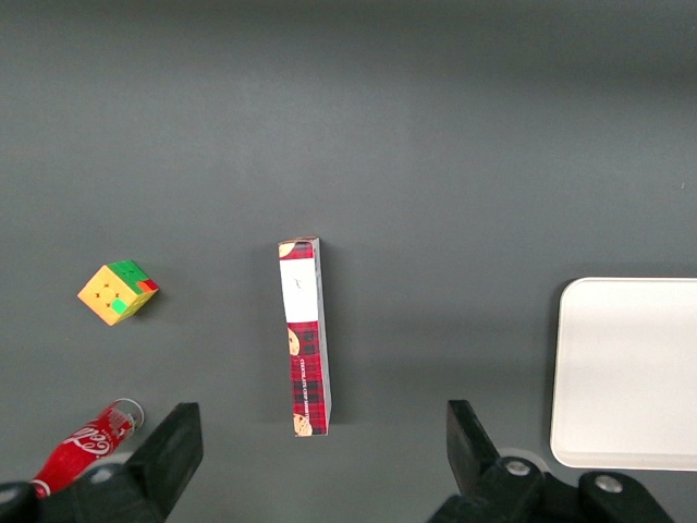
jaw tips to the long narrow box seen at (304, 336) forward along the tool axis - 320 mm
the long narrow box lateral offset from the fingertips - left by 41 mm
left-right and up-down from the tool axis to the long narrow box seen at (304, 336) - left by 41 mm, down by 82 mm
